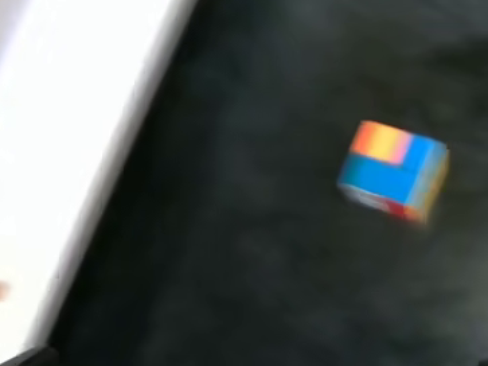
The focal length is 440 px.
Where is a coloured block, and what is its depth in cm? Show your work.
Pixel: (394, 168)
Edges: (380, 209), (408, 132)
Span in the image = √((408 - 380)² + (209 - 132)²) = 82 px
Real span ≈ 5.9 cm
Distance from the camera = focal length · real span / span in the image = 440 · 5.9 / 82 = 31.7 cm
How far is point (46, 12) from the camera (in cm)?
41.4
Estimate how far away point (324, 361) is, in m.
0.343
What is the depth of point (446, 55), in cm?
35.8
